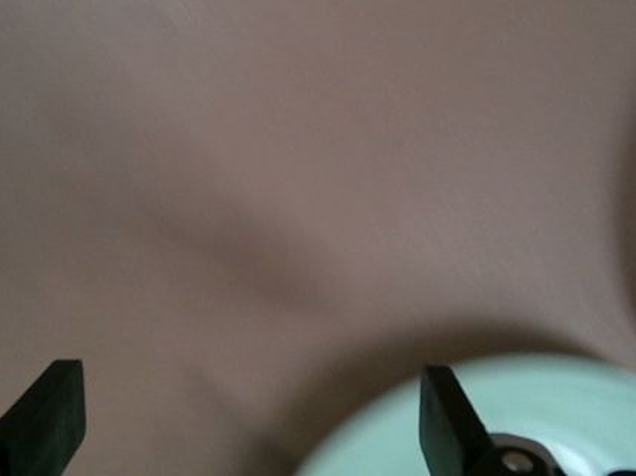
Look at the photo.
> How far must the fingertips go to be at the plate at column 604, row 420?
5.5 inches away.
